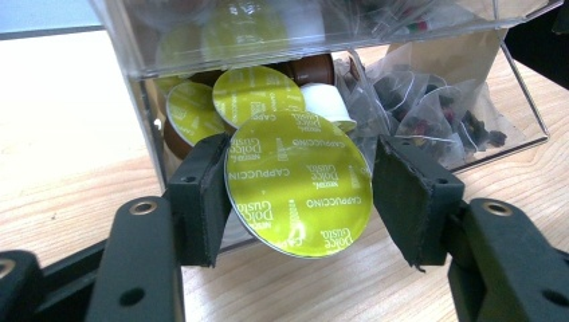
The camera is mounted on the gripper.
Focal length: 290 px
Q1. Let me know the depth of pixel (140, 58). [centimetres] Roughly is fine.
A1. Approx. 13 centimetres

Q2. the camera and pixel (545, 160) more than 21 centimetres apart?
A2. Yes

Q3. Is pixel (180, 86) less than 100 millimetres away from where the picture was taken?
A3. No

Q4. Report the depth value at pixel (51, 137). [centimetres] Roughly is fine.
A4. Approx. 26 centimetres

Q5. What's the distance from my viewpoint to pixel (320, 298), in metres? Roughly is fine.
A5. Approx. 0.20 metres

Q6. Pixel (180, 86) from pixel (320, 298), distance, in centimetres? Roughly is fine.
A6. Approx. 17 centimetres

